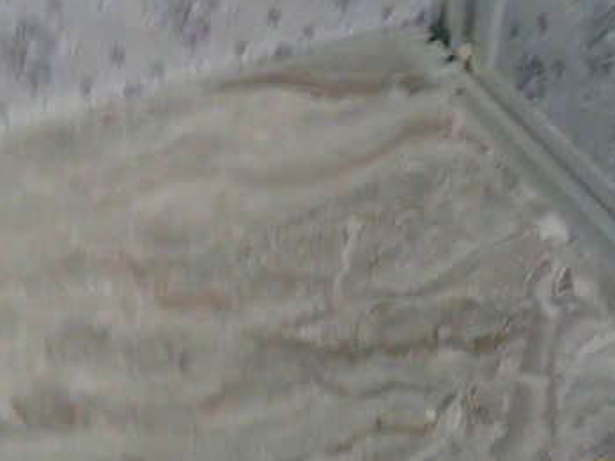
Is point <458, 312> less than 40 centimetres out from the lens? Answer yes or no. yes
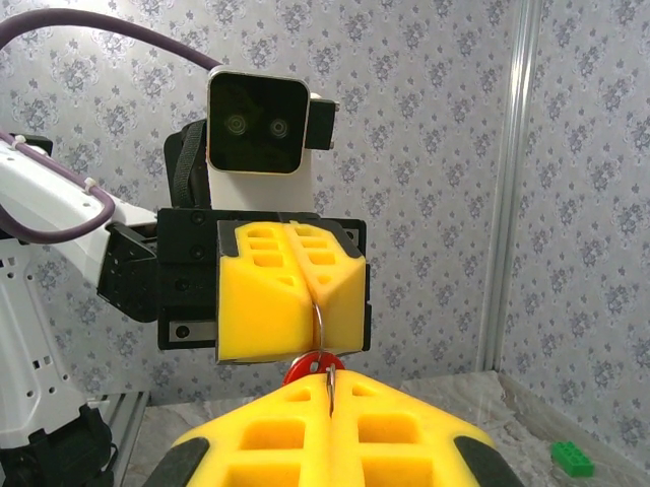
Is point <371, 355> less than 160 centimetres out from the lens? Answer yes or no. yes
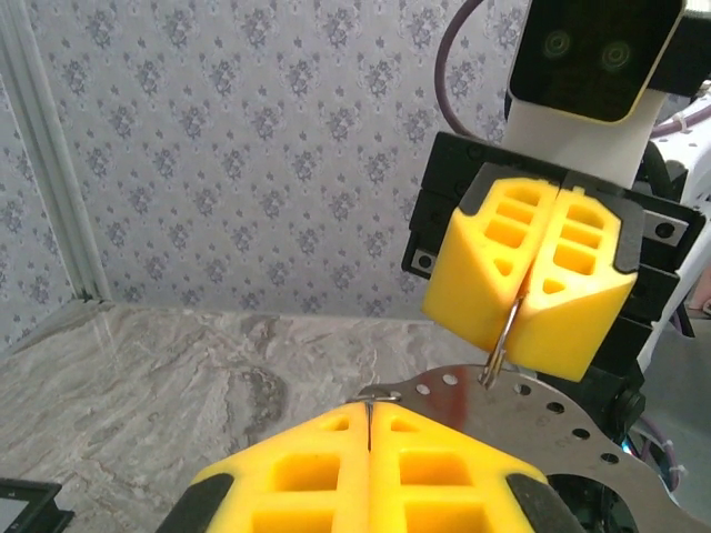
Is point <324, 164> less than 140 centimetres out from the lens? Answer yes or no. yes
